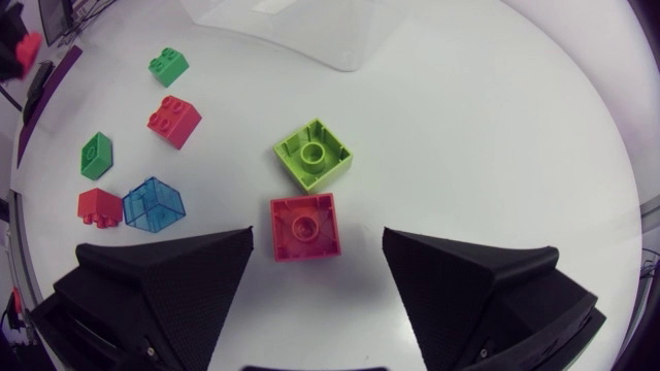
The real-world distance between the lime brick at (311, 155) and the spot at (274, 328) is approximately 10.5 centimeters.
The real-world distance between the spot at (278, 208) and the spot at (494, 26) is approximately 38.2 centimeters.
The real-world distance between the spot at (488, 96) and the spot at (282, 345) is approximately 25.7 centimeters.
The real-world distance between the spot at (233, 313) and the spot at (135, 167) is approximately 14.1 centimeters.
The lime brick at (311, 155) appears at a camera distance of 13.5 centimeters.
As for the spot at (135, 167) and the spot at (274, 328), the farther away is the spot at (135, 167).
